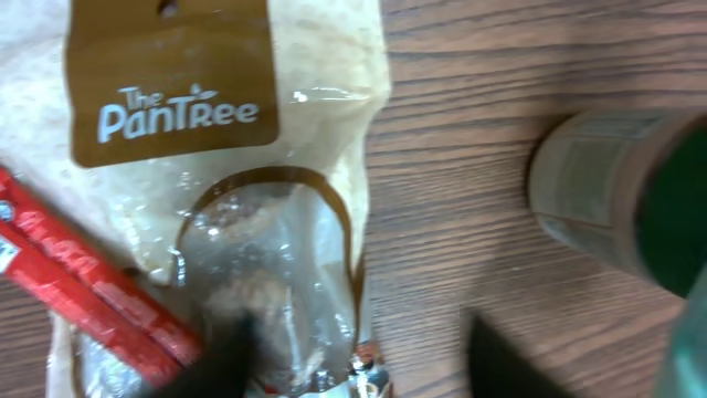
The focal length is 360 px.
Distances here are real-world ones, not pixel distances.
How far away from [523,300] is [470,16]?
14.4 centimetres

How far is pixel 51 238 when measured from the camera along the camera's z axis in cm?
12.0

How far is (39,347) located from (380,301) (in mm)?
153

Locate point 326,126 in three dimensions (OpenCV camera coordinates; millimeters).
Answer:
(-10, -27, 130)

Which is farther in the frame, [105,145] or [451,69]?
[451,69]

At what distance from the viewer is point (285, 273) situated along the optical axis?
13.0 centimetres

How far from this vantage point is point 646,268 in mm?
120

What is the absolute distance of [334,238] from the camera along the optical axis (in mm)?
143

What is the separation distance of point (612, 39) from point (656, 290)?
144 millimetres

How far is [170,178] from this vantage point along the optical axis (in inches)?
4.75

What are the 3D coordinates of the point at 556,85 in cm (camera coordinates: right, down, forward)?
(9.4, -5.3, 16.6)

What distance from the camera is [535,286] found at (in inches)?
7.50

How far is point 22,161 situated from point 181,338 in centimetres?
7.8

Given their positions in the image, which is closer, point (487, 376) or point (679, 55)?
point (487, 376)

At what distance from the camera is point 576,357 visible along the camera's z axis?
0.678 ft

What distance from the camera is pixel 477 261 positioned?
181mm

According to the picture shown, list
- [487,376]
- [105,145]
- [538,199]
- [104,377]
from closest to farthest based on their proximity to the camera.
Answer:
[487,376]
[105,145]
[104,377]
[538,199]
